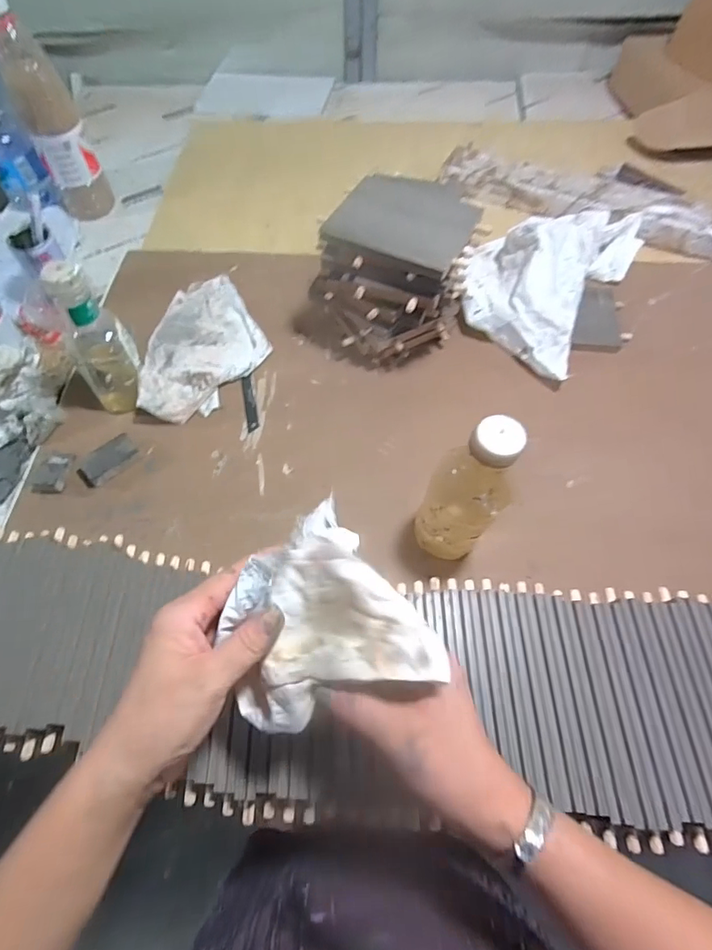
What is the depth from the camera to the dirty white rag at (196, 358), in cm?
69.0
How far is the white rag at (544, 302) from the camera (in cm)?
69.0
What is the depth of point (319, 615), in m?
0.265
